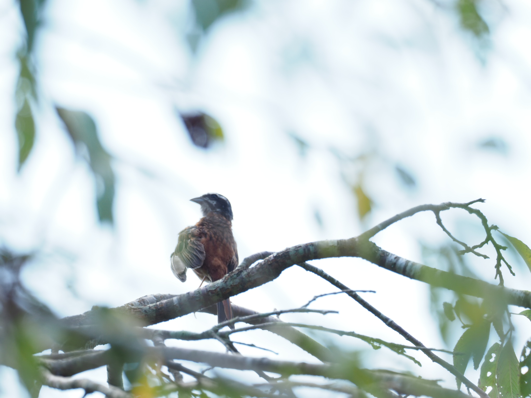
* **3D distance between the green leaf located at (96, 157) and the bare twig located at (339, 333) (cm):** 34
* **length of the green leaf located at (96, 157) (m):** 0.11
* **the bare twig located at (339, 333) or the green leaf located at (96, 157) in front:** green leaf
